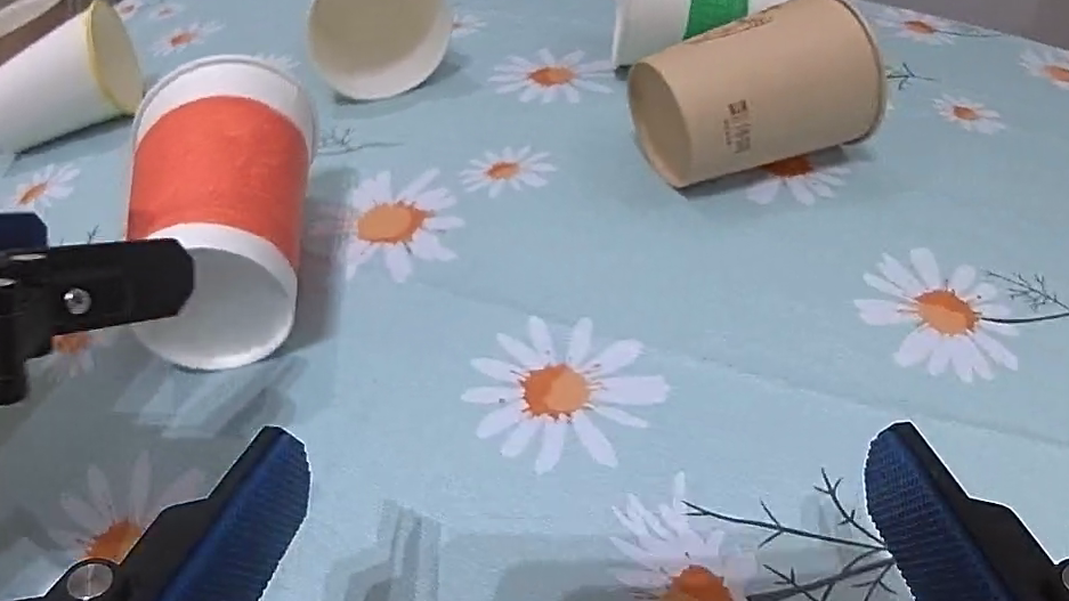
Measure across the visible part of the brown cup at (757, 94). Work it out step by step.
Actual size ≈ 5.4 cm
Edge pixels: (738, 21), (775, 159)
Size in pixels = √((775 - 738)² + (159 - 21)²) = 143 px
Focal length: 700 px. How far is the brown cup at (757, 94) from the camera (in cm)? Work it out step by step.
Depth = focal length · actual size / size in pixels = 700 · 5.4 / 143 = 26.4 cm
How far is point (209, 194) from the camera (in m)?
0.181
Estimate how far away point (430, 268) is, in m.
0.237
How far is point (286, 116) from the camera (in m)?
0.219
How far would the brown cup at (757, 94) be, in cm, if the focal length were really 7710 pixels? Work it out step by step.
Depth = focal length · actual size / size in pixels = 7710 · 5.4 / 143 = 291.1 cm
